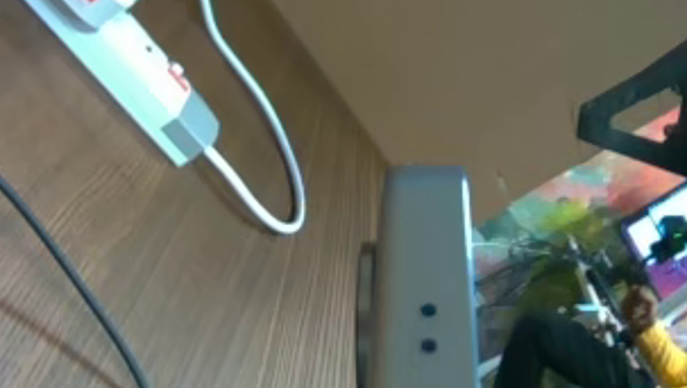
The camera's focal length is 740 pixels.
Between pixel 490,55 and pixel 592,223, the object deeper in the scene is pixel 592,223.
The distance from the camera to pixel 581,262 is 2492 millimeters.
The range from the camera to pixel 184,309 is 422 millimeters.
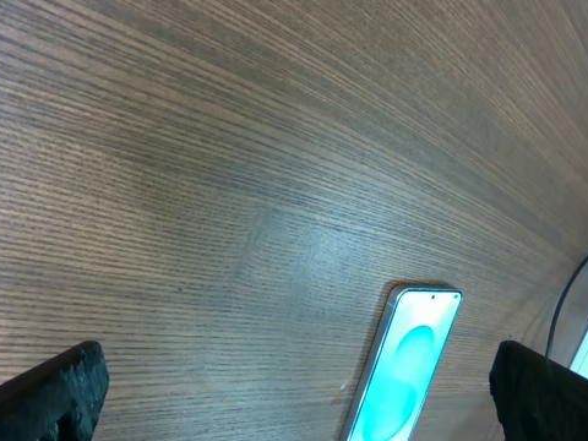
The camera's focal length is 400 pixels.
Between pixel 43,174 and pixel 439,49, the object deeper in the scene is pixel 439,49.
The distance from the camera to pixel 256,45 is 152 millimeters.
The range from the camera to pixel 406,265 is 243 millimeters.
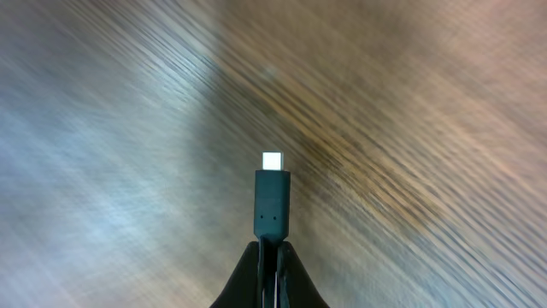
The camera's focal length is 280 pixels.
Between pixel 304,281 and pixel 362,284, the object deeper in the scene is pixel 362,284.
The distance from the camera to pixel 538,109 is 101 millimeters.
The range from the camera to pixel 326,139 is 112 millimeters.
